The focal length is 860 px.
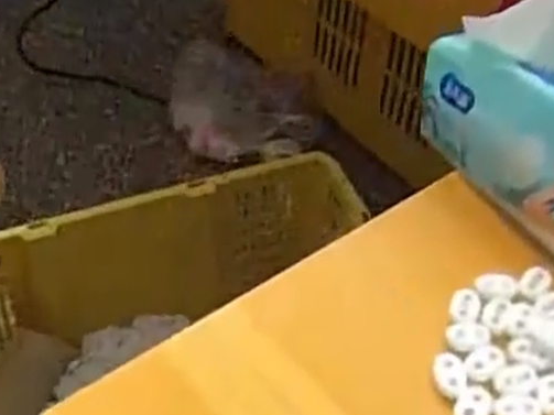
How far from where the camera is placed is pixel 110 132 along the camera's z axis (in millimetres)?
1209

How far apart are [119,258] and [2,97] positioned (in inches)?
16.74

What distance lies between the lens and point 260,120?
124.9cm

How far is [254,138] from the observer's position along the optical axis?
1.276 meters

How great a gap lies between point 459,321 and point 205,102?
2.780ft

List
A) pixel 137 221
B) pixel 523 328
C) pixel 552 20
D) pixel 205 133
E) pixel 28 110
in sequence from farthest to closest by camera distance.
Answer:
pixel 205 133 → pixel 28 110 → pixel 137 221 → pixel 552 20 → pixel 523 328

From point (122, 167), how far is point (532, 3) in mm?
841

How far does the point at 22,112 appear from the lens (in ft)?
3.834

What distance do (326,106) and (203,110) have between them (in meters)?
0.180

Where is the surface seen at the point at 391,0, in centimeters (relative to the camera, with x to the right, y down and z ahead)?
(14.1, -25.5, 104.2)

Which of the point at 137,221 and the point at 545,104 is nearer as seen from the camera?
the point at 545,104

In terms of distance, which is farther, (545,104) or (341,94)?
(341,94)

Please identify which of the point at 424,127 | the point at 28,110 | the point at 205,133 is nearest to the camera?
the point at 424,127

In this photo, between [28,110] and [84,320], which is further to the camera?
[28,110]

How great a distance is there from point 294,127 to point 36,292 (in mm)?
526

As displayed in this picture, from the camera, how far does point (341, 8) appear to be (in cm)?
108.5

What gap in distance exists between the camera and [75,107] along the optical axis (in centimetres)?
116.8

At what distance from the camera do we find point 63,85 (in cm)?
112.7

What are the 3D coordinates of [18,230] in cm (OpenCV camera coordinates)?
(-24.9, 2.2, 84.2)

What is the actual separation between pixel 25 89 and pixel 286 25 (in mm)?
359

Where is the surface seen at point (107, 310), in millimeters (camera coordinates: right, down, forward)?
(-166, 101, 861)

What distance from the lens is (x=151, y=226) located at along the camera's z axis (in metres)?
0.855

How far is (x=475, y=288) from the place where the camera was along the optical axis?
1.484 feet
